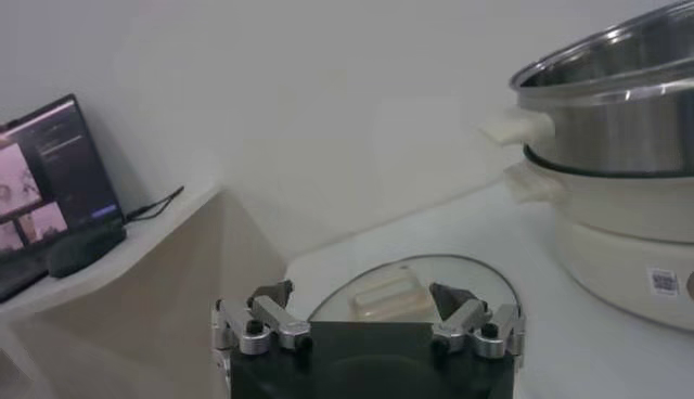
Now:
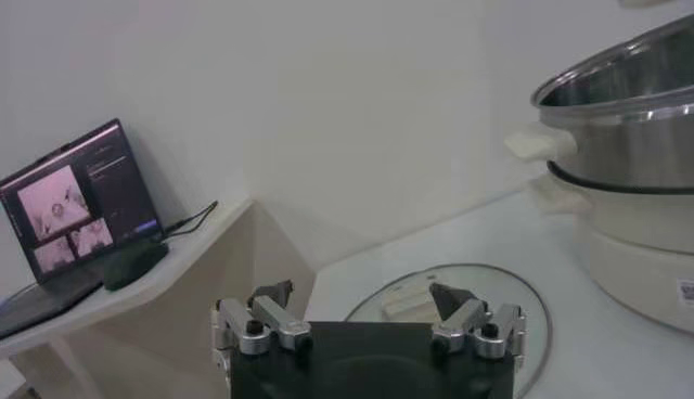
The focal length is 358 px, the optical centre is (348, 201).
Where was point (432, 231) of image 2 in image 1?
[406, 222]
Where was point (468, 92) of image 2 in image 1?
[446, 81]
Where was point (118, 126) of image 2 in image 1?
[74, 102]
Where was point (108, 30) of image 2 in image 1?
out of view
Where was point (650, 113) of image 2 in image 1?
[628, 93]
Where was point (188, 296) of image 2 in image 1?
[150, 287]
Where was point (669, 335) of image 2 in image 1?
[637, 324]
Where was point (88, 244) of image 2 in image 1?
[39, 230]
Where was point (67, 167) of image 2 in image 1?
[15, 145]
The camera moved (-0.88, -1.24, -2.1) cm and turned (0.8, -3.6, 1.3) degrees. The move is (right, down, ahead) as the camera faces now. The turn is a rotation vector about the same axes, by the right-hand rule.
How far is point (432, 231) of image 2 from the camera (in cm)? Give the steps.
In image 1: (406, 222)
Lens distortion: small
Without the rotation = (406, 222) rotated by (-0.8, 3.6, -1.3) degrees = (430, 226)
Parallax in y = 226 − 231 = -5 px, too small to triangulate
Depth by eye ≈ 68.7 cm
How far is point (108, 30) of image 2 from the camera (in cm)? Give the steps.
In image 1: out of view, so can't triangulate
Depth by eye ≈ 66.0 cm
